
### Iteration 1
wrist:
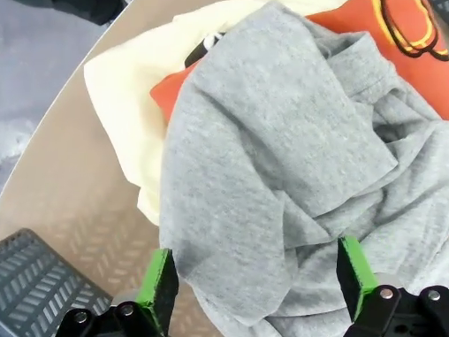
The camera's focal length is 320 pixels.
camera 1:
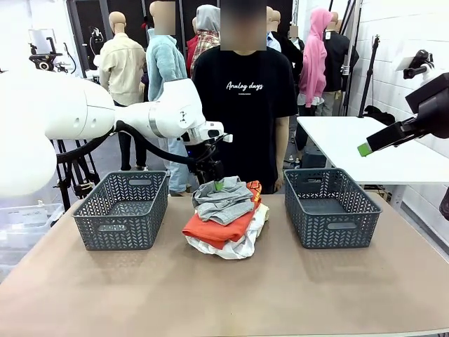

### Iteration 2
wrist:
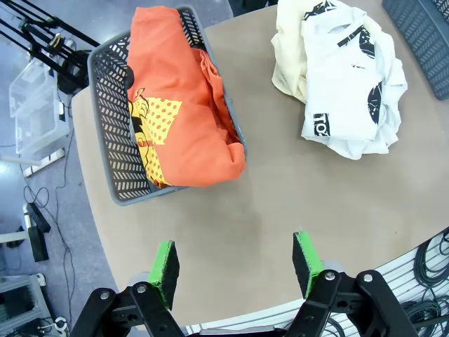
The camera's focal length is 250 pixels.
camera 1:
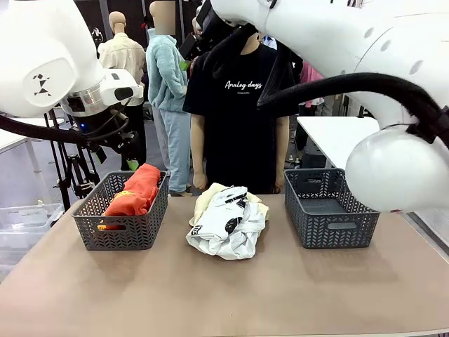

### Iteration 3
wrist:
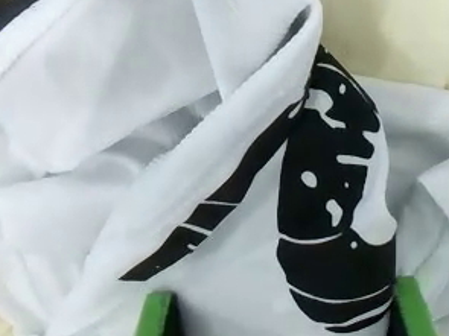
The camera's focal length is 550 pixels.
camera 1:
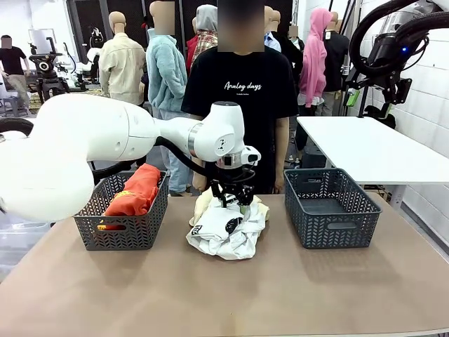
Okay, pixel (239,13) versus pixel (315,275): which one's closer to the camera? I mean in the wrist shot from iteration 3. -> Pixel (239,13).
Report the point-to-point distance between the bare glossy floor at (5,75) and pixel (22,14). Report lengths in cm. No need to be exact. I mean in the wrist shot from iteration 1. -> 26 cm.
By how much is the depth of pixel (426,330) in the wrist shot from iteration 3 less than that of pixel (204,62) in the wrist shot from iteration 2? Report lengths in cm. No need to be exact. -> 26 cm.
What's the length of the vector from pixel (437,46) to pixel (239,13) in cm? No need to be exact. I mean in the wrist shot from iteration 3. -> 6 cm.
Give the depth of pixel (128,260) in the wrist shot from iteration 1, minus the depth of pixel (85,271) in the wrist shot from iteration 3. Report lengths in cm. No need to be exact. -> 16 cm.
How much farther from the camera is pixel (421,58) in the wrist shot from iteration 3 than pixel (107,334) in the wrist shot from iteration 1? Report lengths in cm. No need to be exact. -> 4 cm.
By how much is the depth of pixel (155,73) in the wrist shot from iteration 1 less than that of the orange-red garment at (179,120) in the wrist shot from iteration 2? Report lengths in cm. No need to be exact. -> 15 cm.
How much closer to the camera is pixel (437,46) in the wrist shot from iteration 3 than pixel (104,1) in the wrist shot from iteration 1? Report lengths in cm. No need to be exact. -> 59 cm.
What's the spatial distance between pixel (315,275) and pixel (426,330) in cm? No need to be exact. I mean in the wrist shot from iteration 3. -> 3 cm.
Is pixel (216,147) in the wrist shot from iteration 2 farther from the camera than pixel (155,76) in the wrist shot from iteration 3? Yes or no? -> Yes.
